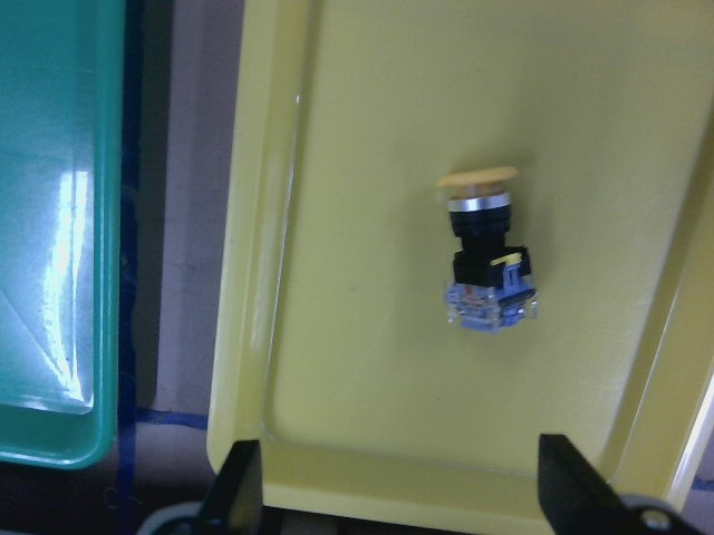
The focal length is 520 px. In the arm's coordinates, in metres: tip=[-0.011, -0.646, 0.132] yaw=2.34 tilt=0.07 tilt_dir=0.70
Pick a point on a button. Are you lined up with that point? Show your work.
Button: pixel (485, 262)
Where the gripper would land: (382, 328)
Offset right in the image ≈ 0.049 m
Offset up in the image ≈ 0.042 m
Image right, in the arm's axes = (cos(yaw), sin(yaw)) = (cos(2.34), sin(2.34)) = (-0.696, 0.718)
Image up, in the arm's axes = (-sin(yaw), cos(yaw)) = (-0.718, -0.696)
Move = offset right × image right + offset up × image up = 0.049 × (-0.696, 0.718) + 0.042 × (-0.718, -0.696) = (-0.064, 0.006) m
Goal = tip + move = (-0.011, -0.646) + (-0.064, 0.006) = (-0.075, -0.640) m
Length of the move = √((-0.064)² + 0.006²) = 0.064 m
Lined up (within 0.02 m)? 0.064 ≥ 0.02, so no
